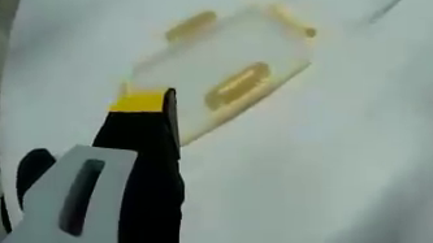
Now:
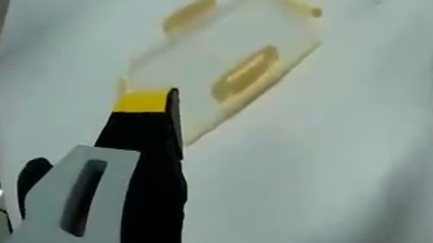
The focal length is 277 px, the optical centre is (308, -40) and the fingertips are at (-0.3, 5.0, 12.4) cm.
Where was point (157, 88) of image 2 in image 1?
[155, 89]
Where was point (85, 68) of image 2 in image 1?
[90, 69]
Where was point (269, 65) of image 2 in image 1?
[260, 80]
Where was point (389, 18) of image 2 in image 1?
[384, 38]
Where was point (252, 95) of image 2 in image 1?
[244, 105]
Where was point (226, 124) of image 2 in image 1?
[219, 129]
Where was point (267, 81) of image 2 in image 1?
[258, 93]
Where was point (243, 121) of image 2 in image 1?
[236, 128]
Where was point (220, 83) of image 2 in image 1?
[212, 94]
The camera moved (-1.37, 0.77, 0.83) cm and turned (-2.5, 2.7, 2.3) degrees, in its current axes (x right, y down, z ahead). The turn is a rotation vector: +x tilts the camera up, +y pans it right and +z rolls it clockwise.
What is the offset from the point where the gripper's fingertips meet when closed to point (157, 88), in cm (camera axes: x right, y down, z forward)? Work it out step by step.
Same point in image 1: (155, 89)
Lens distortion: too large to triangulate
Estimated depth ≈ 19.4 cm
Right of the camera ≈ -13.0 cm
Down from the camera ≈ 11.0 cm
From the fingertips = (right, down, depth) − fingertips = (-13.0, 11.0, 19.4) − (-0.3, 5.0, 12.4) = (-12.7, 6.0, 7.0) cm
Would closing now pinch that exact spot? no
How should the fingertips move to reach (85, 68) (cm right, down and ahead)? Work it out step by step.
Same point in image 1: (90, 69)
Lens distortion: too large to triangulate
Estimated depth ≈ 20.3 cm
Right of the camera ≈ -23.6 cm
Down from the camera ≈ 11.4 cm
From the fingertips = (right, down, depth) − fingertips = (-23.6, 11.4, 20.3) − (-0.3, 5.0, 12.4) = (-23.3, 6.4, 7.9) cm
Would closing now pinch that exact spot? no
